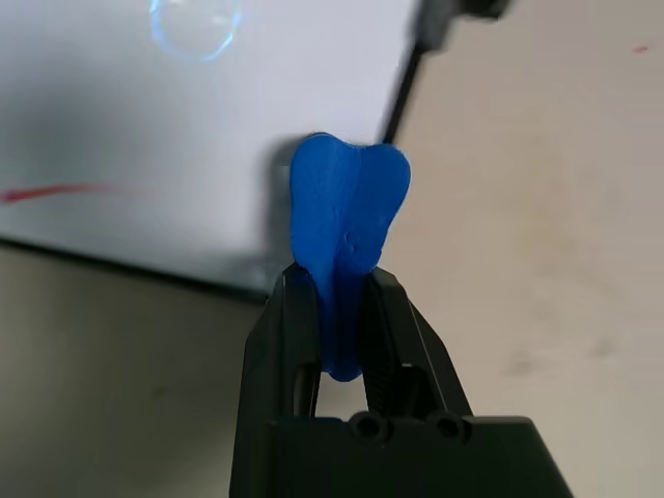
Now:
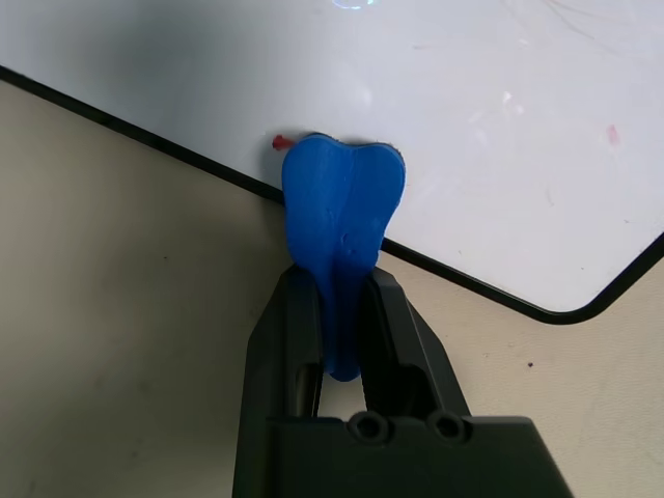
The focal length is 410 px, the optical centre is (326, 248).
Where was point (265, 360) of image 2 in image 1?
on the gripper
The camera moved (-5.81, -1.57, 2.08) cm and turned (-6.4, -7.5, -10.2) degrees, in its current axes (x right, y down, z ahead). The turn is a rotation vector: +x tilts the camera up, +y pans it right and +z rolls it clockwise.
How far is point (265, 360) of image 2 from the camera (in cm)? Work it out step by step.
In image 1: it moves with the camera, so can't triangulate
Depth ≈ 8.8 cm
